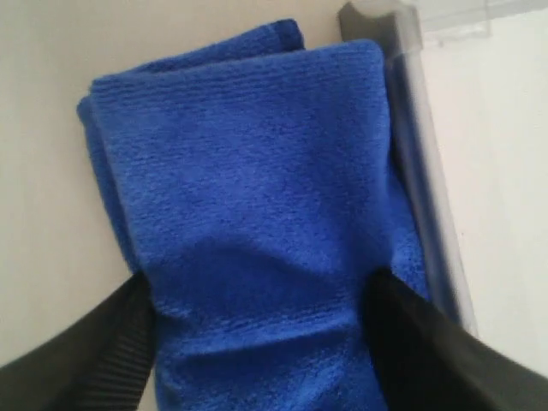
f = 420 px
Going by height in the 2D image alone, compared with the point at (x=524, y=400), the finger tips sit higher.
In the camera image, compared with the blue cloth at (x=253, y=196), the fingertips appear lower.
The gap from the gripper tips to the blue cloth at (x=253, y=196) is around 0.03 m.
